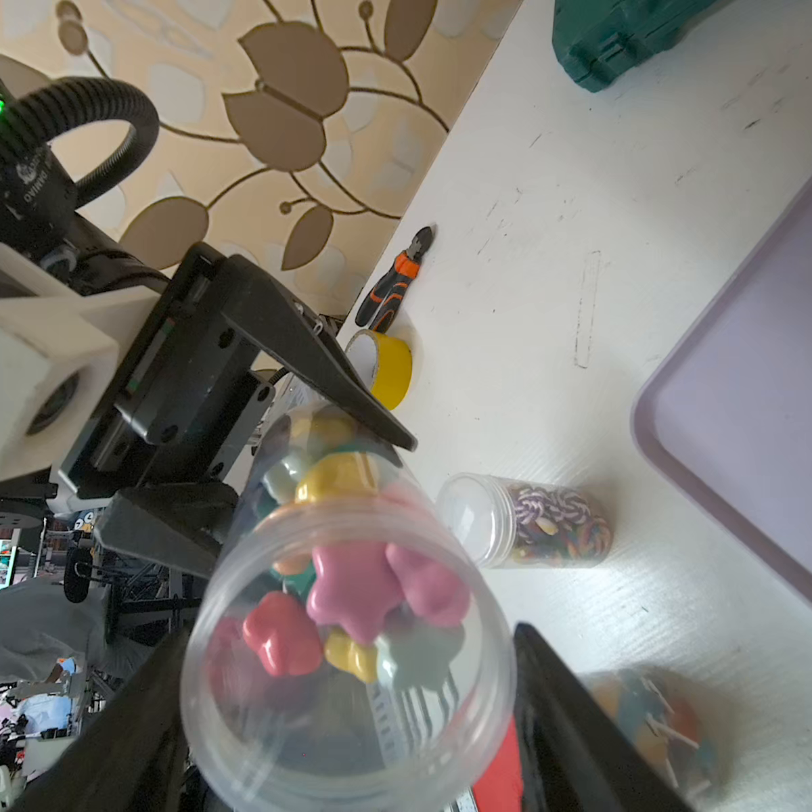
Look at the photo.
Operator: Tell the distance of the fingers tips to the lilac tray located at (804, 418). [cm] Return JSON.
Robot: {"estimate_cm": 28.7}
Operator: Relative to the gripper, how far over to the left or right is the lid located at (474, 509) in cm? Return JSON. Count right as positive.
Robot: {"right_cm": 7.9}
